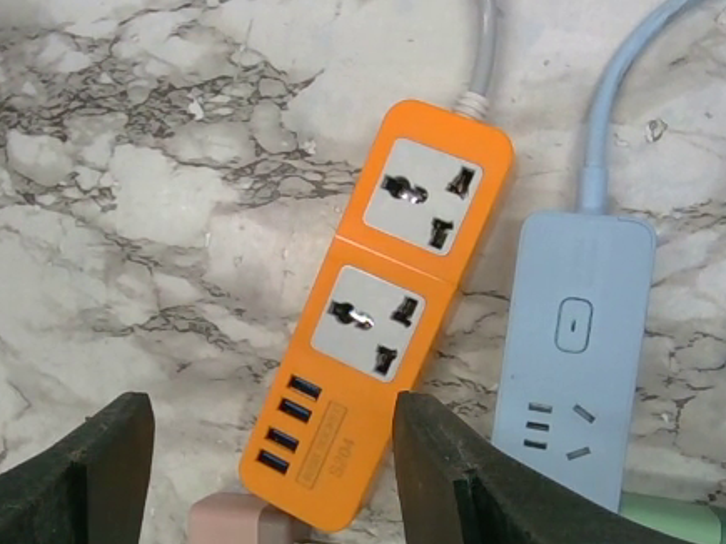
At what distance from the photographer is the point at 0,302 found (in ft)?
1.10

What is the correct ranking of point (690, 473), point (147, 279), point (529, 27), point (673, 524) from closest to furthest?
1. point (673, 524)
2. point (690, 473)
3. point (529, 27)
4. point (147, 279)

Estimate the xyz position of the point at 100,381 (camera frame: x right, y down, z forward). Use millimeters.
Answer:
(-120, 50, 321)

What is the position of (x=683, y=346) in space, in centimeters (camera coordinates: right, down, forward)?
(11.5, 2.7, 26.9)

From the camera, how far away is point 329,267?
0.27 meters

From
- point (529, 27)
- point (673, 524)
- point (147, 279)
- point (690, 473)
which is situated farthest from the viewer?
point (147, 279)

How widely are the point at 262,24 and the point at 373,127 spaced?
0.221ft

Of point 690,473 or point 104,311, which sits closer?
point 690,473

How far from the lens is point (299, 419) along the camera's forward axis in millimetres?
268

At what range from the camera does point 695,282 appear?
269 millimetres

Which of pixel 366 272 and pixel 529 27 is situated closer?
pixel 366 272

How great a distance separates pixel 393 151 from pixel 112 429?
173mm

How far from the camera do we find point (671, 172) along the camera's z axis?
0.896 feet

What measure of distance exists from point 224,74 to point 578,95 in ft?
0.48

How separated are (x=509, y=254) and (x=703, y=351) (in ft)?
0.25

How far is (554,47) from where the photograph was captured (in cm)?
28.4

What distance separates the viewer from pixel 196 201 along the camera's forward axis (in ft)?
1.03

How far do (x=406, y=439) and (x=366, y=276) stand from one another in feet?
0.44

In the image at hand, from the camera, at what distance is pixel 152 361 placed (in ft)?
1.03

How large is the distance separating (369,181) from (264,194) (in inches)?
2.32

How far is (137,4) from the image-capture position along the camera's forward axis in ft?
1.07

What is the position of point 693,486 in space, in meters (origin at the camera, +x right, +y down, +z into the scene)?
(0.119, 0.078, 0.265)

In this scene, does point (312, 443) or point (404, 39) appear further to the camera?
point (404, 39)
